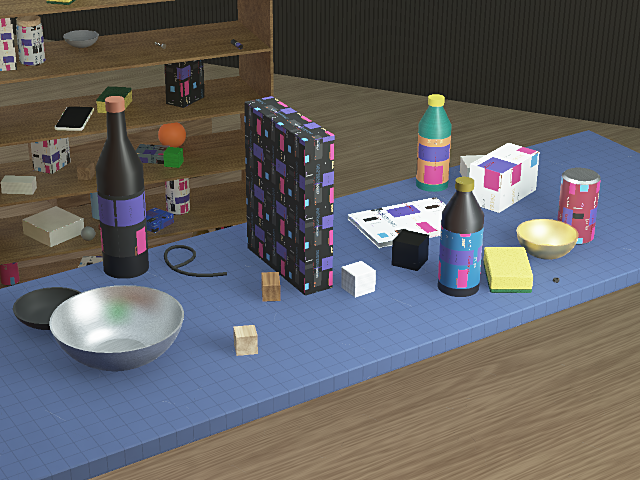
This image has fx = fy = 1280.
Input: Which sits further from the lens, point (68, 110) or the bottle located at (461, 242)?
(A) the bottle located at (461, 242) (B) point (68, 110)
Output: B
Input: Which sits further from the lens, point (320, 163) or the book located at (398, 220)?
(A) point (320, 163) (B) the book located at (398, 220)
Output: B
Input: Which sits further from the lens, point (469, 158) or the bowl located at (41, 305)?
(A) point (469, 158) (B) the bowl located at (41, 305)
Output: A
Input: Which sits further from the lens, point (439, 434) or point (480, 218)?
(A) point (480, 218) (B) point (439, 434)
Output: B
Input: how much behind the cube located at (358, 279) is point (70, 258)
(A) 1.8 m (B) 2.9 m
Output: A
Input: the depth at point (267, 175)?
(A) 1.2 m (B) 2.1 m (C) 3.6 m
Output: B
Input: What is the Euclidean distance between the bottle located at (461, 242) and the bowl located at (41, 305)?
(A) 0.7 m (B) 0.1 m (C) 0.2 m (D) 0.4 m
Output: A
